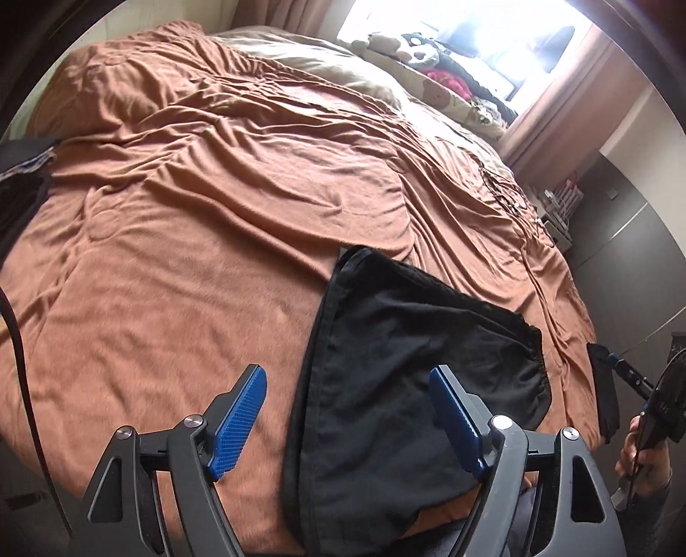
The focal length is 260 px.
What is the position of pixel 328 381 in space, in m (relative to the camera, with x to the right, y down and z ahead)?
(-0.014, 0.070, 0.211)

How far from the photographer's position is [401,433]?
8.01 inches

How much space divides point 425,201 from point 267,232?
33.5 centimetres

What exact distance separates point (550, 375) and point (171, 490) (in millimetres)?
569

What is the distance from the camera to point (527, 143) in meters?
1.178

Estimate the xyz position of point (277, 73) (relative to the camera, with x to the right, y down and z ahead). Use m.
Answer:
(-0.205, -0.683, 0.573)

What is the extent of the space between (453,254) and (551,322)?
330 millimetres

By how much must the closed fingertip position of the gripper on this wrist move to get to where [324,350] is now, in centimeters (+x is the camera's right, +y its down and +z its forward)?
(-1.7, 1.1, 9.2)

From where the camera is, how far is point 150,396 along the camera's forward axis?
14.8cm

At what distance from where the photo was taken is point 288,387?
202mm

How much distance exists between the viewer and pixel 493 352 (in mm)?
280

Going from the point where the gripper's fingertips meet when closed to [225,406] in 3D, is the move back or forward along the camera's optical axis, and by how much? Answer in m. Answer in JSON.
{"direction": "back", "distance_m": 0.051}

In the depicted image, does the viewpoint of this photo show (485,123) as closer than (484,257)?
No

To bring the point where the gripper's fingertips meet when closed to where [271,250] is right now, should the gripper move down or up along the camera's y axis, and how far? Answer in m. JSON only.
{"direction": "up", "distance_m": 0.084}

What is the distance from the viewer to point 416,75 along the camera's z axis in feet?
3.543

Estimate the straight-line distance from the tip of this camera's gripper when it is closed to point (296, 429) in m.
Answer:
0.091

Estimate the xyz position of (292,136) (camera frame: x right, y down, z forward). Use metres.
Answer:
(-0.097, -0.297, 0.420)

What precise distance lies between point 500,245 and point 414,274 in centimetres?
37.7

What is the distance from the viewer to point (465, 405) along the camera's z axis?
8.0cm

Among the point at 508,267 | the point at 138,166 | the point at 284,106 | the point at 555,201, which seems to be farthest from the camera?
the point at 555,201

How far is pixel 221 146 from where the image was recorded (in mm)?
328

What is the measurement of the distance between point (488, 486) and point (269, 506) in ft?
0.551

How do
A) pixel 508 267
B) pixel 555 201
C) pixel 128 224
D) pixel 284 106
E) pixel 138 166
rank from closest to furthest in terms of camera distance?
pixel 128 224
pixel 138 166
pixel 284 106
pixel 508 267
pixel 555 201

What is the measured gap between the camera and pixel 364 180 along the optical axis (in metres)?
0.433

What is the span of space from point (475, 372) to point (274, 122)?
1.747 feet

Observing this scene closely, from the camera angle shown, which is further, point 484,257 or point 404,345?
point 484,257

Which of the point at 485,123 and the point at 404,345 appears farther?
the point at 485,123
